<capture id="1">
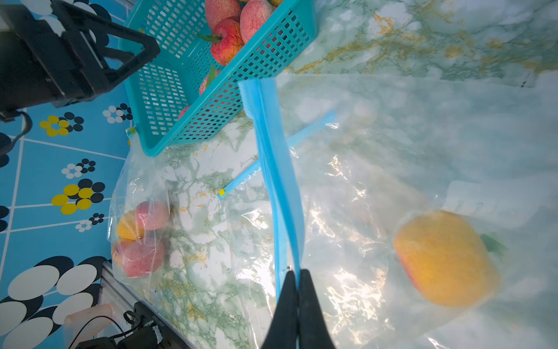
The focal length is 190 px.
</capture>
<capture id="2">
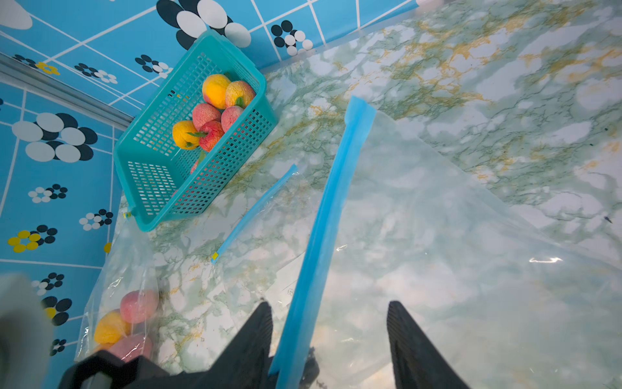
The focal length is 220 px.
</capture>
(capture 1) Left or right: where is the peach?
Left.
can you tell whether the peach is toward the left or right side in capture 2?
Left.
